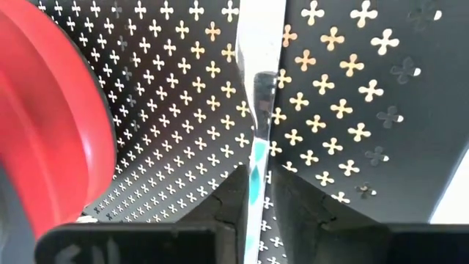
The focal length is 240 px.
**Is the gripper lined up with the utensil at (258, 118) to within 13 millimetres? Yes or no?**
no

